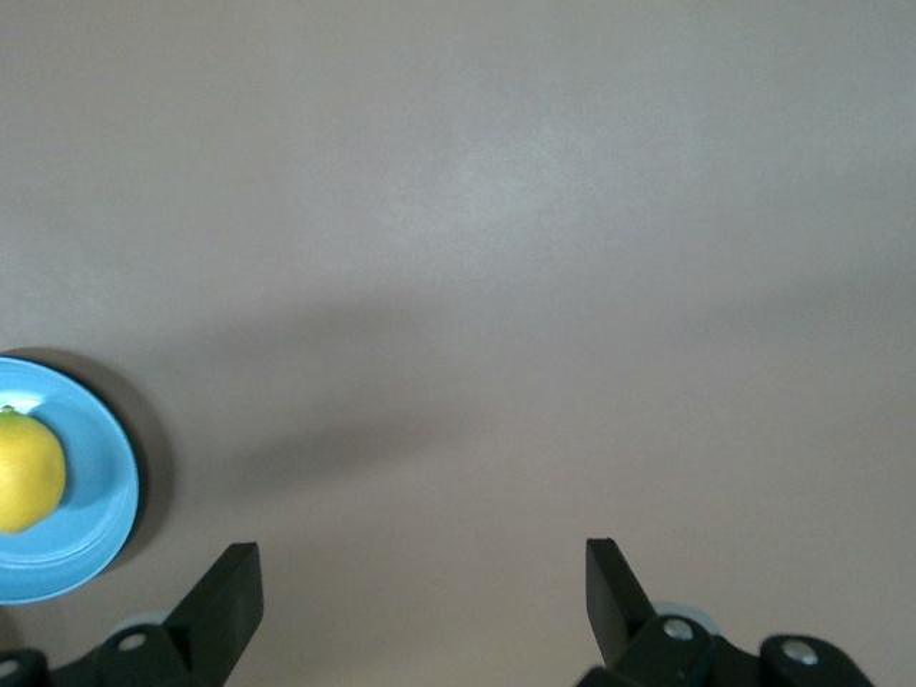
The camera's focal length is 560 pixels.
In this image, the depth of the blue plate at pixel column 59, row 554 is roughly 45 centimetres.
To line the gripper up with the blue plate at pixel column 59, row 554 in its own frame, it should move 31 centimetres left and 14 centimetres down.
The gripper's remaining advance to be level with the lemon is 23 centimetres.
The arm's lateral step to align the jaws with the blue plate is 31 centimetres left.
